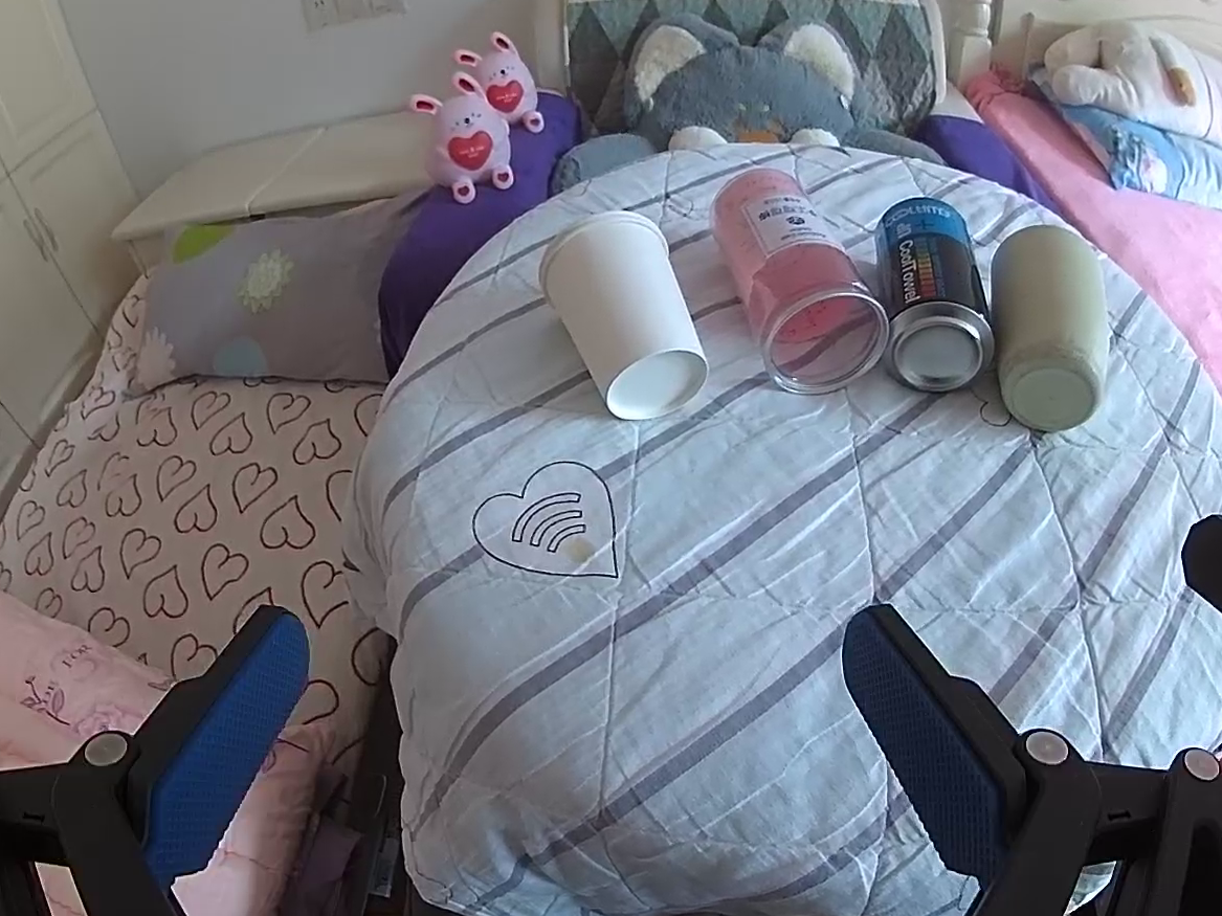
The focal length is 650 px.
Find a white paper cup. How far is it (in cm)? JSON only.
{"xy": [605, 272], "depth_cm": 31.1}
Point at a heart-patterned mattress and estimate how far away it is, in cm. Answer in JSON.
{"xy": [163, 513], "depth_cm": 87.3}
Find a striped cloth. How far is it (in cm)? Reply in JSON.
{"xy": [617, 612], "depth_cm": 25.3}
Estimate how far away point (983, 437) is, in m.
0.29
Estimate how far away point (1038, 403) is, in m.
0.27
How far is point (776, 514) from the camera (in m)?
0.27
